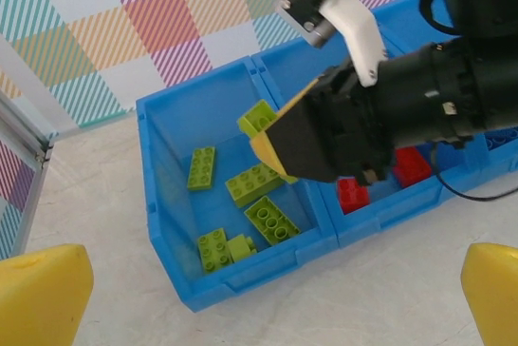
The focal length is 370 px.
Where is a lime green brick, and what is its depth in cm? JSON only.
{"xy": [267, 217], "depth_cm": 40.3}
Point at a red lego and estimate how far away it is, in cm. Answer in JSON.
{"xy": [413, 169], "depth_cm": 40.6}
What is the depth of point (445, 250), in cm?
36.3
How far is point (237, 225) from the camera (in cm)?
43.0
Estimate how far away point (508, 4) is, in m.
0.159
